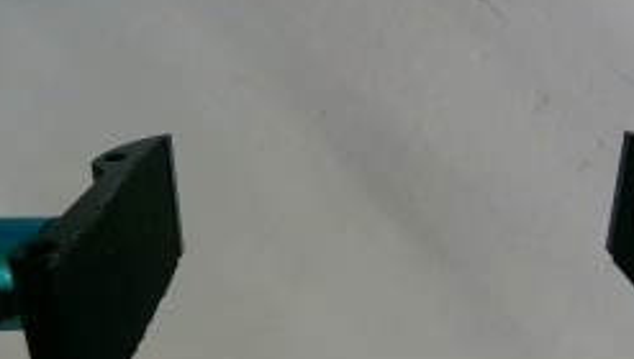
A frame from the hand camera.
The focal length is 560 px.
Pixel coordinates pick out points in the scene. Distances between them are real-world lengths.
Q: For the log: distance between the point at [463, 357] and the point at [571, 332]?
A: 4.2 cm
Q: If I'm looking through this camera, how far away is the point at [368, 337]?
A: 21.8 cm
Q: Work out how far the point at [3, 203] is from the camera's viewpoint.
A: 21.9 cm
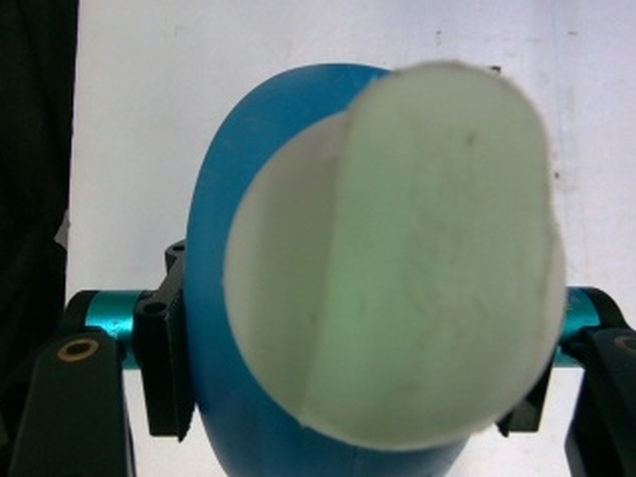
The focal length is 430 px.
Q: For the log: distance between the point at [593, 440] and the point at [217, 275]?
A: 6.1 cm
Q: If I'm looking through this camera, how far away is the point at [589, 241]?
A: 27.8 cm
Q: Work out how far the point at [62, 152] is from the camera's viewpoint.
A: 29.0 cm
